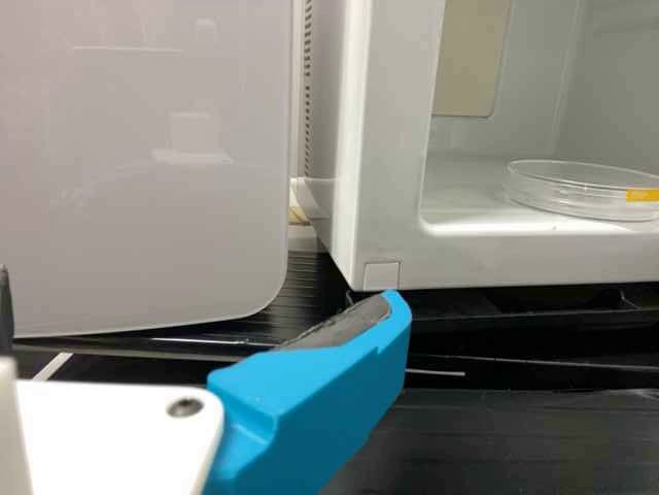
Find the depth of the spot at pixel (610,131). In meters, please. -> 0.418 m
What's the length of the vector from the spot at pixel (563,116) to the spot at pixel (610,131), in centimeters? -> 6.0 cm
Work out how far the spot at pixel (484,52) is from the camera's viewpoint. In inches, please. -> 17.1 in
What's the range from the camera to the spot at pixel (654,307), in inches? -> 10.9 in
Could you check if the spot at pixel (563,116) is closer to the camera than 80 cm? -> yes
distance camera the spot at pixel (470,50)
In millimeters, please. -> 432 mm
